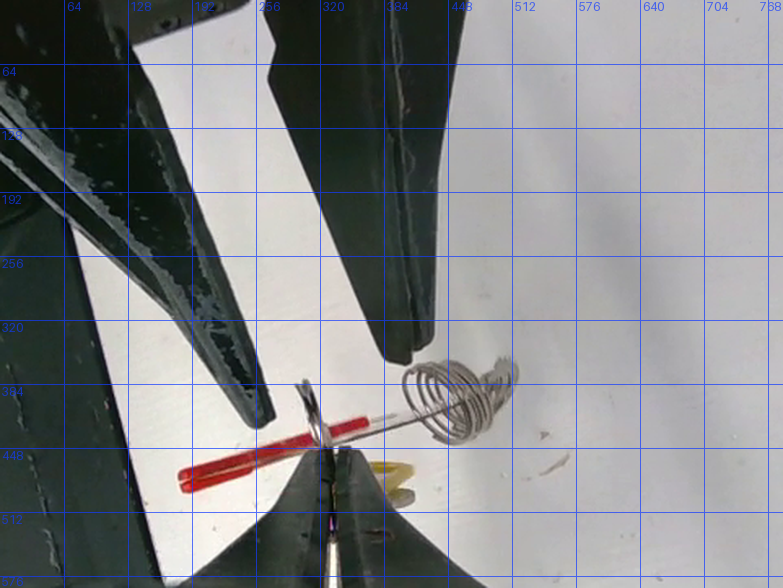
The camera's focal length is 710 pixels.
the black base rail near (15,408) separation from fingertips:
368 mm
